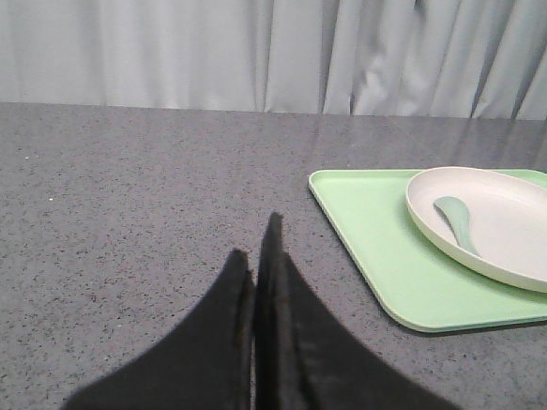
pixel (427, 351) depth (millimeters): 377
camera range to pixel (463, 48) (millimeters): 834
pixel (326, 133) depth (millimeters): 747
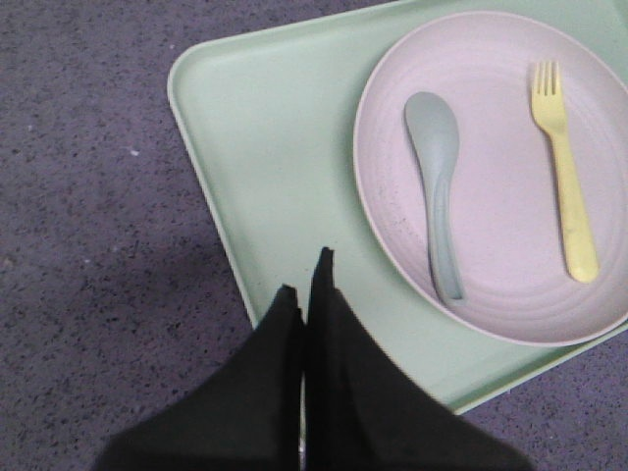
pixel (152, 250) depth (millimeters): 279
camera range to pixel (526, 320) (millimeters): 310
pixel (451, 102) depth (millimeters): 341
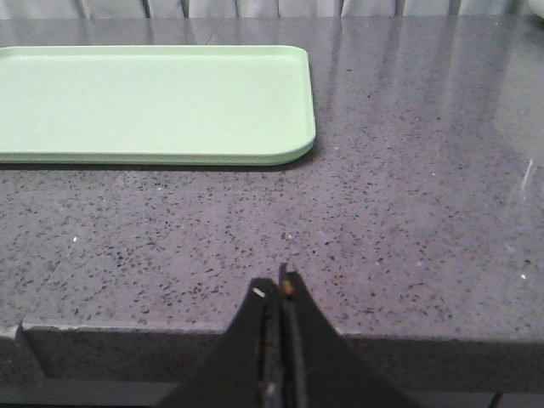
pixel (443, 388) depth (millimeters): 185
camera range to pixel (362, 76) (millimeters): 441
pixel (324, 277) depth (millimeters): 200
